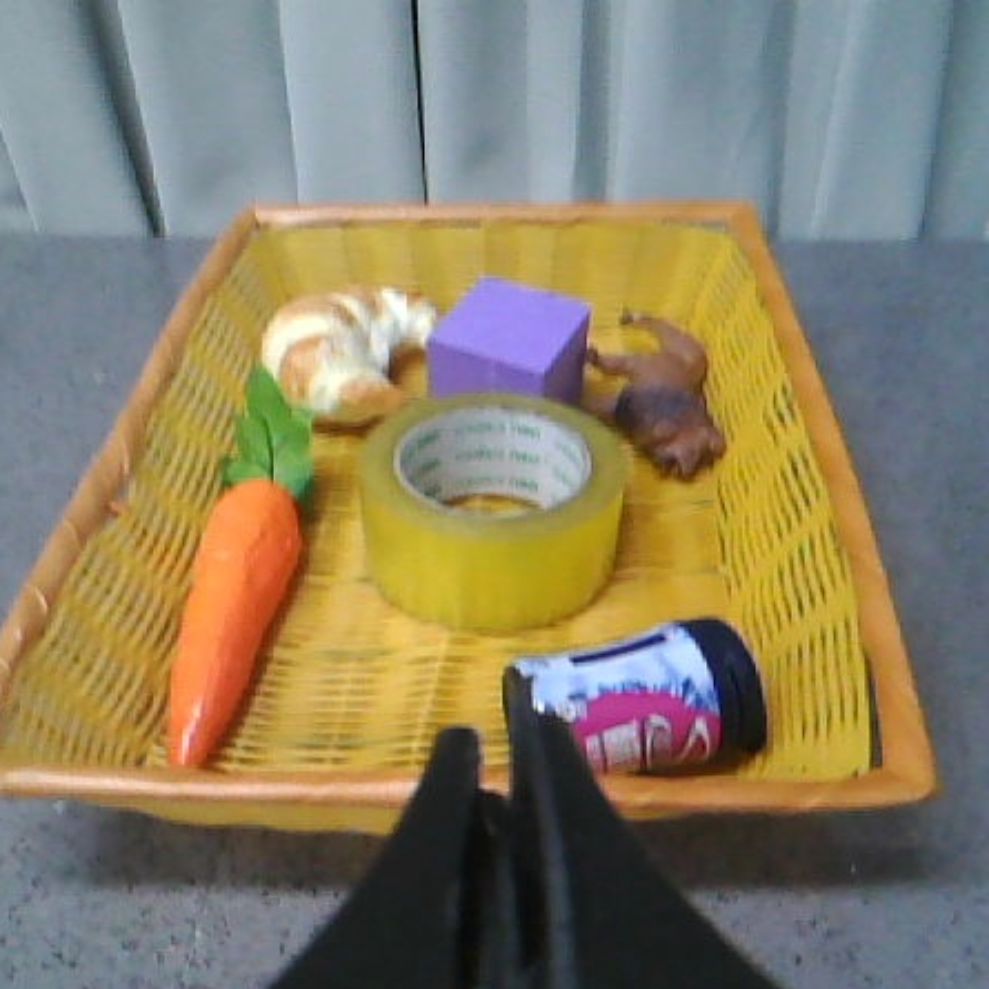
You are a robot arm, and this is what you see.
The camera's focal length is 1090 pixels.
Question: Viewing the camera frame correctly, on which side of the gripper is the toy carrot, right or left?
Answer: Left.

Question: Would shoving the toy carrot leftward bring it closer to the middle of the picture?
Answer: No.

Question: Which is nearer to bumping into the top border of the picture: the tape or the purple block @ (514,338)?
Answer: The purple block.

Question: If the items were numbered upward starting from the bottom of the picture, which of the toy carrot or the purple block @ (514,338) gets the smaller number?
Answer: The toy carrot.

Question: With 12 o'clock as straight ahead, which is closer to the direction of the yellow basket @ (765,545) for a viewer at the camera looking where it looks: 3 o'clock or 9 o'clock?
Answer: 3 o'clock.

